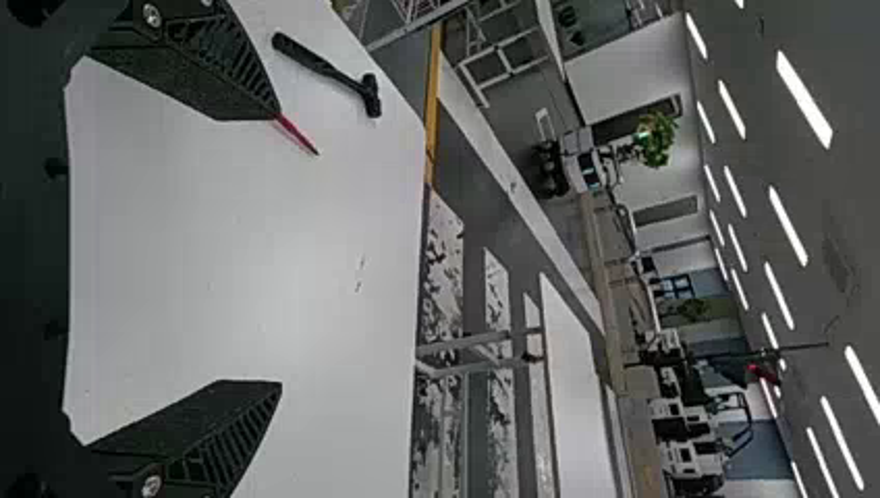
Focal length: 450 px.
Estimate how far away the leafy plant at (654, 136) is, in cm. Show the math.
Physical span ≈ 85.7 cm
Edges: (647, 164), (661, 113)
Apparent span = √((661 - 647)² + (164 - 113)²) = 53 px
Distance = focal length · physical span / apparent span = 450 · 85.7 / 53 = 727.6 cm
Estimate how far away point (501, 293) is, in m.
3.17
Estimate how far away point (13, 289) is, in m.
0.08
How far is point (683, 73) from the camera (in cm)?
912.2
